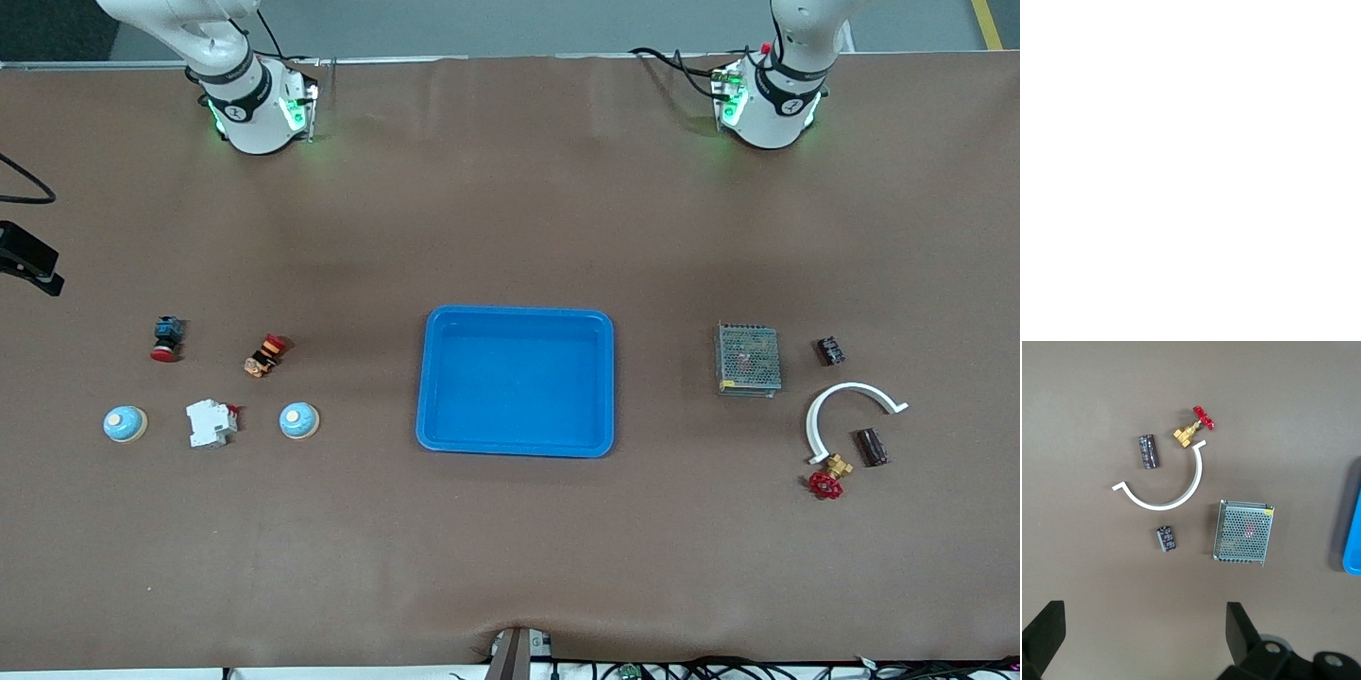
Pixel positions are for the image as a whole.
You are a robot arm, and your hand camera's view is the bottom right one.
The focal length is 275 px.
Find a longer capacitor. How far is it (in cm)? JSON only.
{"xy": [1149, 452], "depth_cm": 51.0}
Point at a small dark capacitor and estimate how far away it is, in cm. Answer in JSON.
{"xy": [1167, 538], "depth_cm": 55.3}
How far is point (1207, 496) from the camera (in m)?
0.567
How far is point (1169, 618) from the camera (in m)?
0.626
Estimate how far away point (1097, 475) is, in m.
0.538
